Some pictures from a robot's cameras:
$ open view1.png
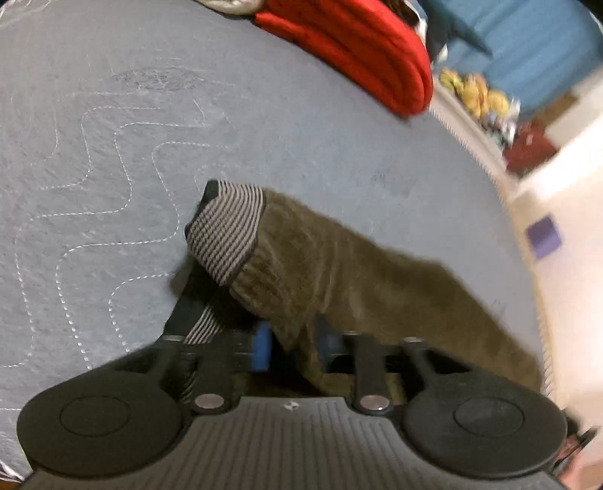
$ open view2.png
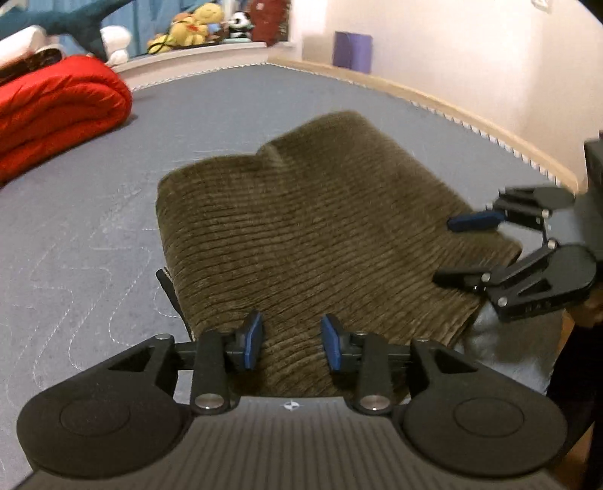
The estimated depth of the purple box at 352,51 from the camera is one thousand sixty-eight millimetres.
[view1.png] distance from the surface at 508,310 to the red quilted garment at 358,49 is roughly eight hundred millimetres
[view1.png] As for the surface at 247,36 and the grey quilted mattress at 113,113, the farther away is the surface at 247,36.
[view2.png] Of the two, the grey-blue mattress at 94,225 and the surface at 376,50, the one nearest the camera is the grey-blue mattress at 94,225.
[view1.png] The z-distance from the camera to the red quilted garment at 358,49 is five hundred eighty-six millimetres.
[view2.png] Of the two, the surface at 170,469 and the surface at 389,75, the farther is the surface at 389,75.
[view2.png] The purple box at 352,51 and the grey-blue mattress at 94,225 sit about one thousand three hundred seventeen millimetres from each other.
